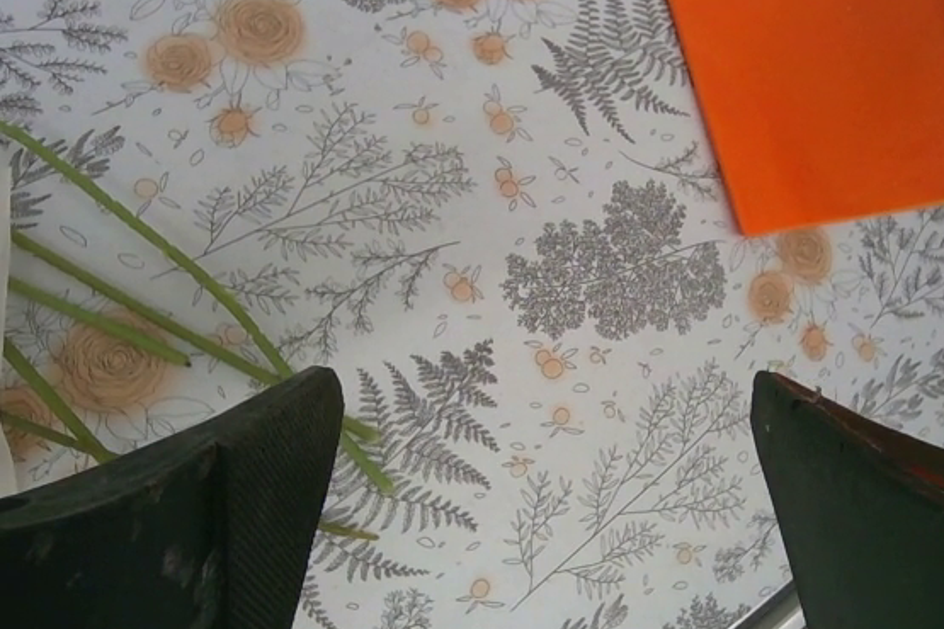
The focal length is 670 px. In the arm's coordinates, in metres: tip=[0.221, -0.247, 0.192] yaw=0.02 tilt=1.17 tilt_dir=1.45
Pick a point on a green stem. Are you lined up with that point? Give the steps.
Green stem: at (153, 347)
Spot straight below the gripper: (425, 435)
Gap right in the image ≈ -0.119 m
Gap up in the image ≈ 0.033 m
Image right, in the arm's axes = (cos(yaw), sin(yaw)) = (cos(0.02), sin(0.02)) = (1.000, 0.020)
Image up, in the arm's axes = (-sin(yaw), cos(yaw)) = (-0.020, 1.000)
Move = gap right × image right + gap up × image up = -0.119 × (1.000, 0.020) + 0.033 × (-0.020, 1.000) = (-0.120, 0.031) m
New position = tip + move = (0.221, -0.247) + (-0.120, 0.031) = (0.101, -0.216) m
Length of the move = √((-0.120)² + 0.031²) = 0.124 m
Lined up (within 0.02 m)? 0.124 ≥ 0.02, so no
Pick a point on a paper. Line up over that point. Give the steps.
Paper: at (856, 97)
Spot straight below the gripper: (425, 435)
Gap right in the image ≈ 0.271 m
Gap up in the image ≈ 0.227 m
Image right, in the arm's axes = (cos(yaw), sin(yaw)) = (cos(0.02), sin(0.02)) = (1.000, 0.020)
Image up, in the arm's axes = (-sin(yaw), cos(yaw)) = (-0.020, 1.000)
Move = gap right × image right + gap up × image up = 0.271 × (1.000, 0.020) + 0.227 × (-0.020, 1.000) = (0.266, 0.232) m
New position = tip + move = (0.221, -0.247) + (0.266, 0.232) = (0.487, -0.015) m
Length of the move = √(0.266² + 0.232²) = 0.353 m
Already lined up (within 0.02 m)? 0.353 ≥ 0.02, so no
